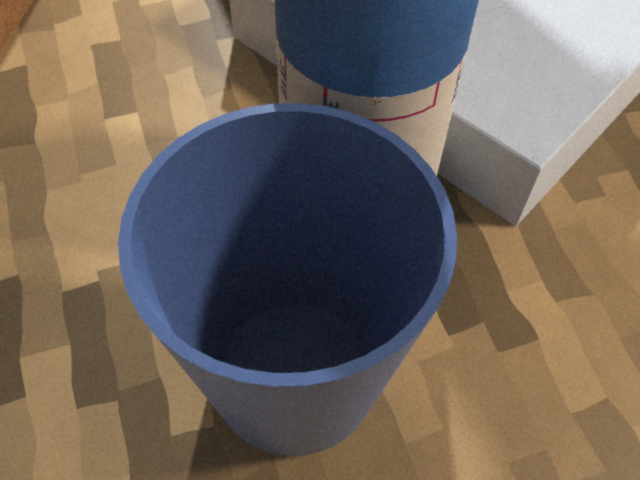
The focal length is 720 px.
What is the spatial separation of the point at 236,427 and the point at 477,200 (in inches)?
5.51

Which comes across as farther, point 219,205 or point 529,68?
point 529,68

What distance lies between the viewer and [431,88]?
20.4 cm

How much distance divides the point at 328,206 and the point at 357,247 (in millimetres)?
17

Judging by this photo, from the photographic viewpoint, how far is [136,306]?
164mm

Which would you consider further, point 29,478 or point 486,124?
point 486,124

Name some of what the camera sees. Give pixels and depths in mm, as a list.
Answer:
- cup (288, 265): 249 mm

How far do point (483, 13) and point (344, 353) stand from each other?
15.7 cm

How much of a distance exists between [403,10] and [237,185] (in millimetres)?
69

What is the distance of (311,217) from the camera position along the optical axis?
22.9 cm

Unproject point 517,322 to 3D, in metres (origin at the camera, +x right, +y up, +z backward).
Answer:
(0.074, -0.031, -0.268)

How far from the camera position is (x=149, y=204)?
0.186 meters

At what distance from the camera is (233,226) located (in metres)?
0.224

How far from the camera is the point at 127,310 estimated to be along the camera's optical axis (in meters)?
0.269

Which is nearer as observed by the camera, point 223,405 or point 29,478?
point 223,405

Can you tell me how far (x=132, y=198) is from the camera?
0.593 feet

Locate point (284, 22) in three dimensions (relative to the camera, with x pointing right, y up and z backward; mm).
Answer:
(-10, 60, -198)

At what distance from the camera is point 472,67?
287 mm
